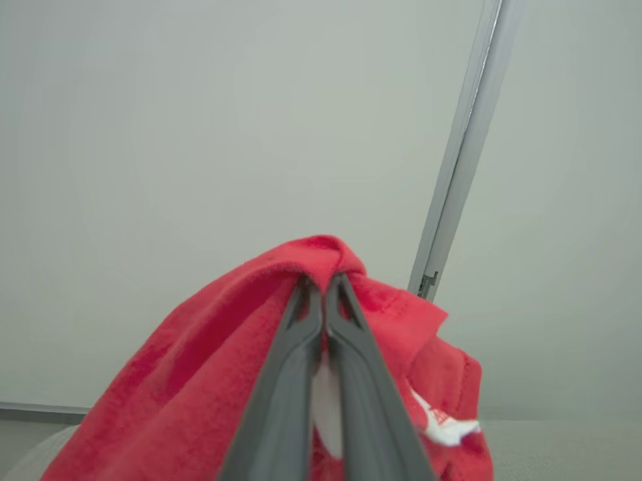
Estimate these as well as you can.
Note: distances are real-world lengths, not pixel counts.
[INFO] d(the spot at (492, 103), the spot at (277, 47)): 15.8 inches
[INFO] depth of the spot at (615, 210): 28.1 inches
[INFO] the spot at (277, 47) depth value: 21.1 inches
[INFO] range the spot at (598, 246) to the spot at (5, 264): 48.4 inches
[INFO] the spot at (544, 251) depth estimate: 28.6 inches
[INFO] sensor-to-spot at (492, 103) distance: 24.0 inches
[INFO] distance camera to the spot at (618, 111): 25.3 inches
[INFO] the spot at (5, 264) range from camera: 22.9 inches
